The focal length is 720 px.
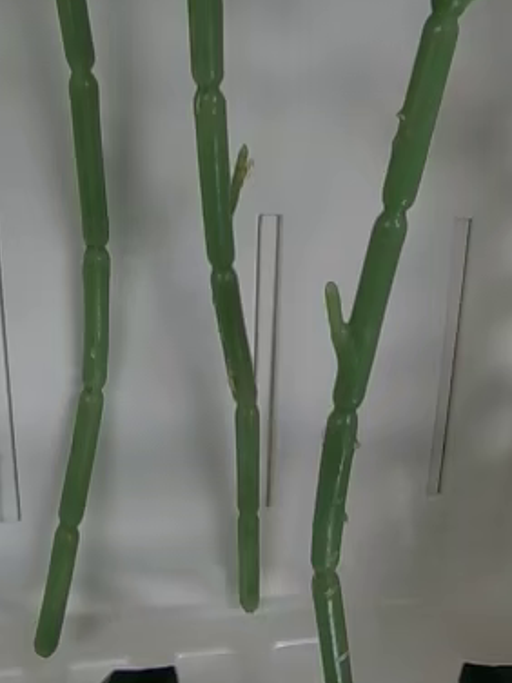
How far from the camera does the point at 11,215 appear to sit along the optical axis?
0.493 feet

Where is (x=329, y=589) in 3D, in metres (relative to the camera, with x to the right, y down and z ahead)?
(0.020, 0.066, 0.190)

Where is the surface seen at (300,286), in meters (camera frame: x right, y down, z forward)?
(0.010, -0.013, 0.164)

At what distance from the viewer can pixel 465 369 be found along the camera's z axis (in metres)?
0.178

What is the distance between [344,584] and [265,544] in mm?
26

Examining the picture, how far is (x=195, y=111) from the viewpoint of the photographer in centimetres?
14.9

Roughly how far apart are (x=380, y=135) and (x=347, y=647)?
12.8cm

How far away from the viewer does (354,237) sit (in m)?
0.163

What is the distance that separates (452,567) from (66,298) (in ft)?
0.415

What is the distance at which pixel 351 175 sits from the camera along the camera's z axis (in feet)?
0.519

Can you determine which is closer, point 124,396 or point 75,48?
point 75,48

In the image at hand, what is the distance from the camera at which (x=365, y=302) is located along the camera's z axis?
168 mm

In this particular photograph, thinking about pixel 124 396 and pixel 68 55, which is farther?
pixel 124 396

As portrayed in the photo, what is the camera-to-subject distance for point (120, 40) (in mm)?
143

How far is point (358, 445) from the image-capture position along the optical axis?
0.591ft

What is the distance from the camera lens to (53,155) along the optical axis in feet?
0.485

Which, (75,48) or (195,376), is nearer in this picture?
(75,48)

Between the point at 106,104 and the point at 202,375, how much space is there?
2.46 inches

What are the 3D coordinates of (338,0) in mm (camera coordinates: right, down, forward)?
(17, -71, 146)

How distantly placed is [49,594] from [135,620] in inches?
0.88
